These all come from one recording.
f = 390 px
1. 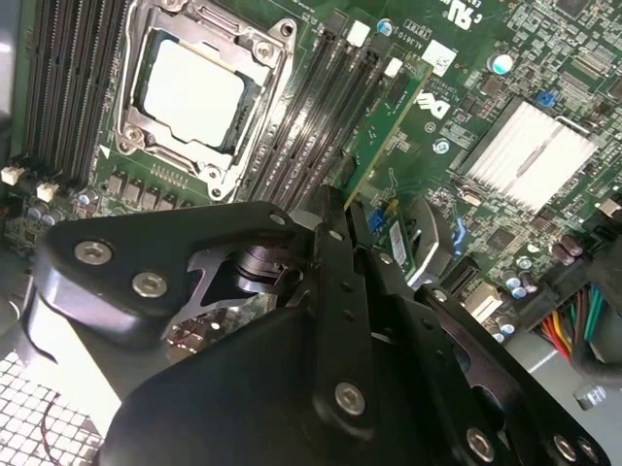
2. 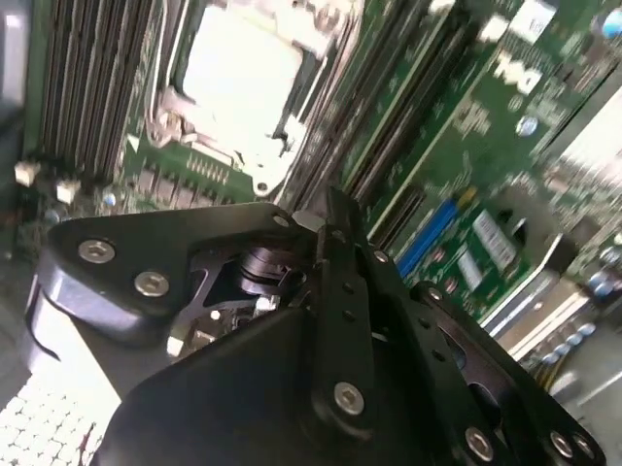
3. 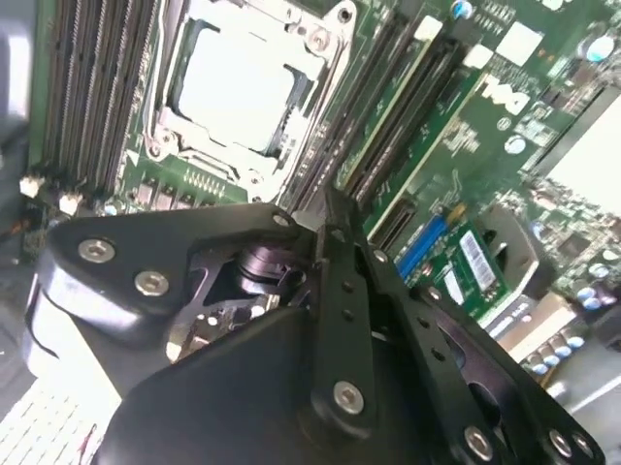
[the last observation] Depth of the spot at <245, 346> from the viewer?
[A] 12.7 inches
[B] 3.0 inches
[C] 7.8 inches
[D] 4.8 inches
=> B
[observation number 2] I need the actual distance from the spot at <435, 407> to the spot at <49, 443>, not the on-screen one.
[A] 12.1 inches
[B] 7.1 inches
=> B
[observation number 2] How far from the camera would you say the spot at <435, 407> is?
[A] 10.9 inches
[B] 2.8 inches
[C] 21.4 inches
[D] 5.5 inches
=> B
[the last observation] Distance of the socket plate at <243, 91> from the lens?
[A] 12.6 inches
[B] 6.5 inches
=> B
